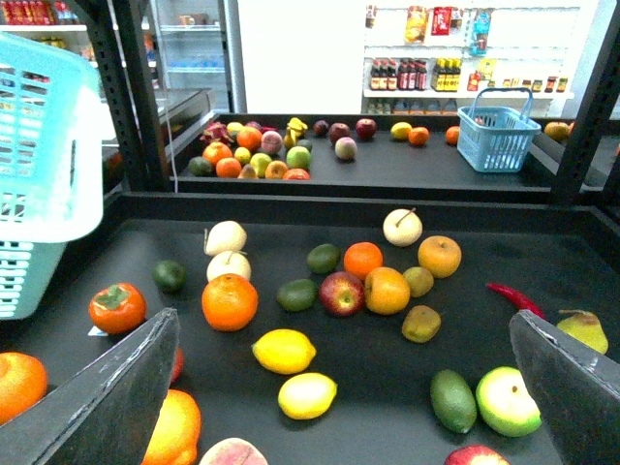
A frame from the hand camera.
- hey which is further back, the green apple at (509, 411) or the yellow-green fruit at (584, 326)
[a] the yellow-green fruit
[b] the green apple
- a
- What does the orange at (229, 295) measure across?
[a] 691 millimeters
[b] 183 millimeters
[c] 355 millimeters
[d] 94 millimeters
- d
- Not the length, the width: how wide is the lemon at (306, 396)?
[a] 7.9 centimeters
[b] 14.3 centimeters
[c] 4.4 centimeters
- a
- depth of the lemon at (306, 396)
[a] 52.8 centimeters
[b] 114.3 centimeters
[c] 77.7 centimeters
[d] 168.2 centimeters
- a
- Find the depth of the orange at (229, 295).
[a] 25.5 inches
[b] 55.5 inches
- a
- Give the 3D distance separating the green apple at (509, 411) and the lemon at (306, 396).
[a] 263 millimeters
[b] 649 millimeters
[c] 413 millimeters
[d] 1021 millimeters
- a
